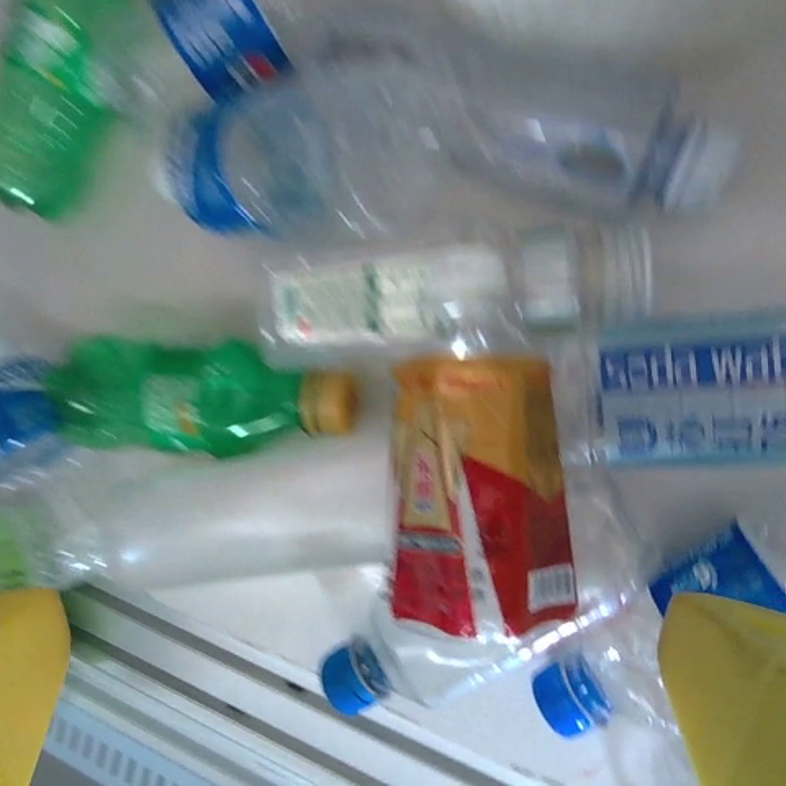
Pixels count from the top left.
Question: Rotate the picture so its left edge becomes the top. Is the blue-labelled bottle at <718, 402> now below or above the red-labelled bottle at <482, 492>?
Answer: Below

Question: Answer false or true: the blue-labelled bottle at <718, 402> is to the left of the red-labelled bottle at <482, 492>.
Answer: False

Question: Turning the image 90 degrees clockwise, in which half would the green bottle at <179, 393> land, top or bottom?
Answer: Top

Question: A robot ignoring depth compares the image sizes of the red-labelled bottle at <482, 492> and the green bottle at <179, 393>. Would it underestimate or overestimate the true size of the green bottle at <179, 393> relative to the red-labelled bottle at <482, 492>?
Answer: Underestimate

